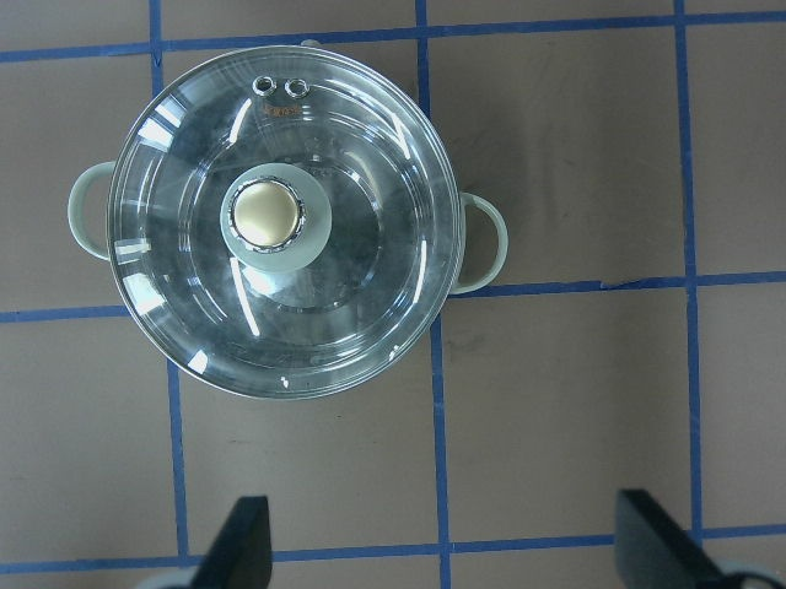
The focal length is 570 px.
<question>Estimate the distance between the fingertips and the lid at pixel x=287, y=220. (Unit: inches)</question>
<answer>The lid at pixel x=287, y=220 is 8.2 in away.</answer>
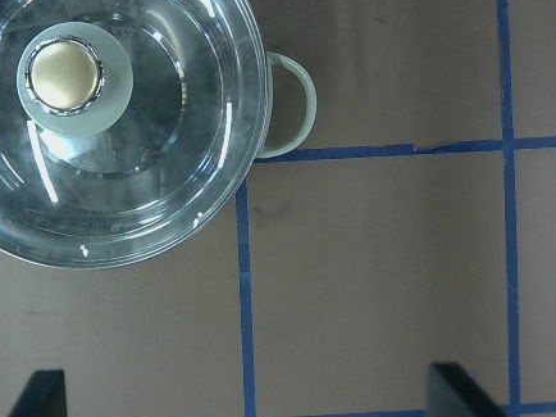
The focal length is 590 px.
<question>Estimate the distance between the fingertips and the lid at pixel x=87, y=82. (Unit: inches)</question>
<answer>The lid at pixel x=87, y=82 is 8.1 in away.</answer>
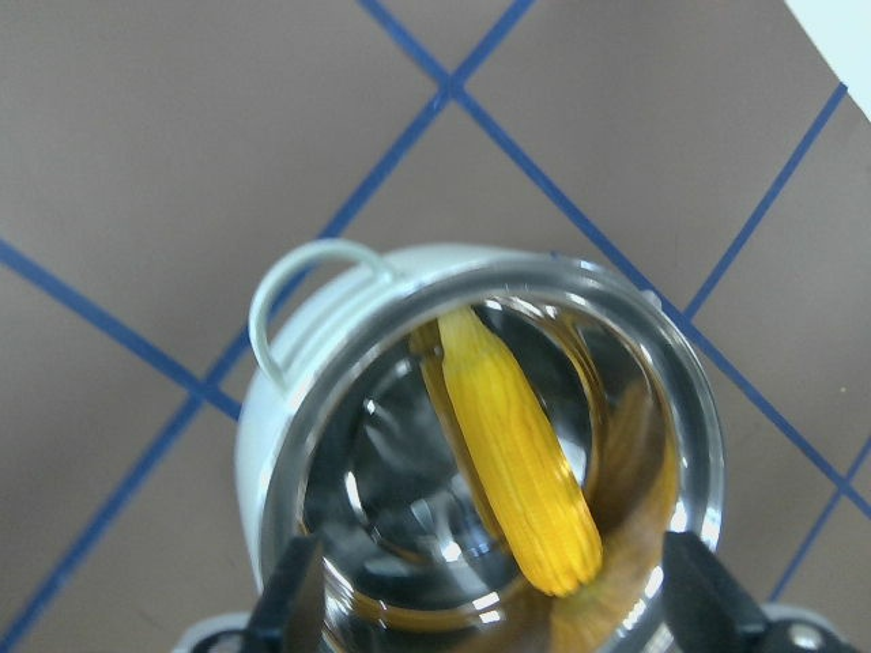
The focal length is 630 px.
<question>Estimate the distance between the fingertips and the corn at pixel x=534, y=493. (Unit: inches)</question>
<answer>The corn at pixel x=534, y=493 is 7.2 in away.</answer>
